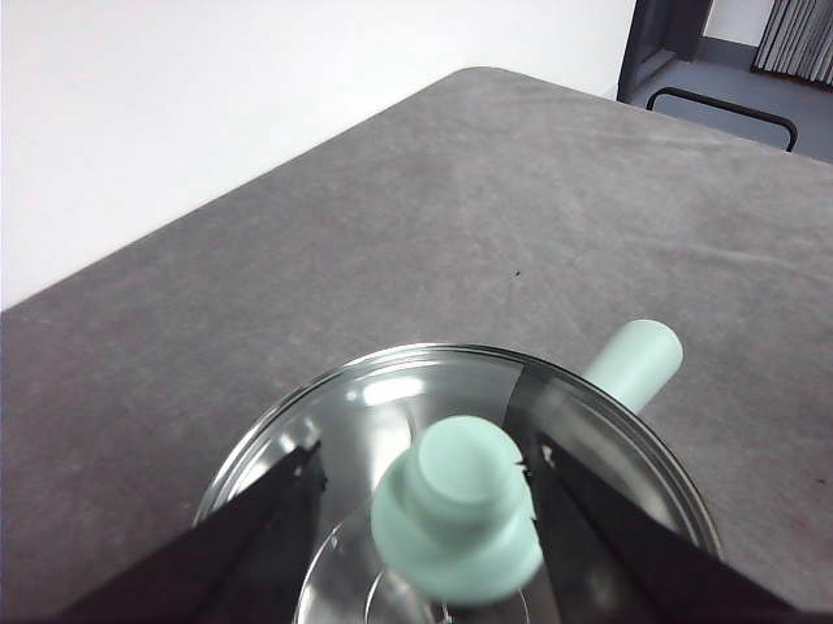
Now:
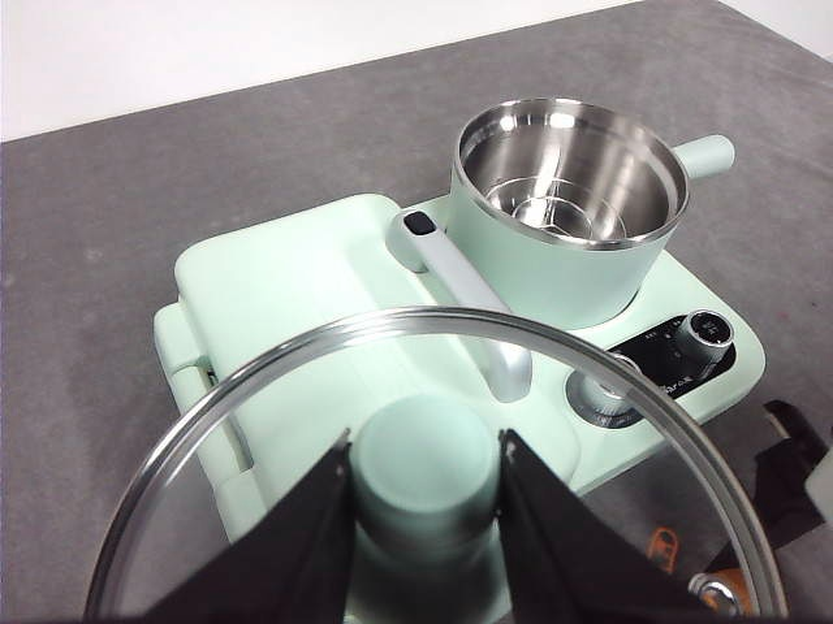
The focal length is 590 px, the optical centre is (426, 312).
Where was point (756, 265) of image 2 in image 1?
[723, 441]
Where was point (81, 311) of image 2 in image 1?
out of view
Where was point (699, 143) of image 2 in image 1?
[626, 346]
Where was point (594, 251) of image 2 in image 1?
out of view
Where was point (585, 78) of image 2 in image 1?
[391, 211]
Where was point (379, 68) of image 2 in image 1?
[92, 281]
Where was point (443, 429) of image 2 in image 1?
moved
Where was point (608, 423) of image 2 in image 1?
out of view
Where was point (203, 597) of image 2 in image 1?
on the gripper
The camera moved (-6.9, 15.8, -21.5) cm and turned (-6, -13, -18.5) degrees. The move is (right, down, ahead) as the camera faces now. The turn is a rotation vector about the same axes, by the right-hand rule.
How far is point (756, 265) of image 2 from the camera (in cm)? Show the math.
In image 1: (723, 441)
Lens distortion: small
Corrected for the turn = (723, 441) rotated by (6, 13, 18.5) degrees = (844, 512)
Parallax in y = 512 − 265 = 247 px
Pixels from centre = 512 − 312 = 200 px
Depth = (focal length × move down − pixels from centre × move ahead) ÷ parallax = (590 × 15.8 − 200 × (-21.5)) ÷ 247 = (9322 − (-4300)) ÷ 247 = 13622 ÷ 247 = 55.1 cm
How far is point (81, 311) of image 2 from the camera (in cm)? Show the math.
In image 1: out of view, so can't triangulate
Depth by eye ≈ 46.0 cm
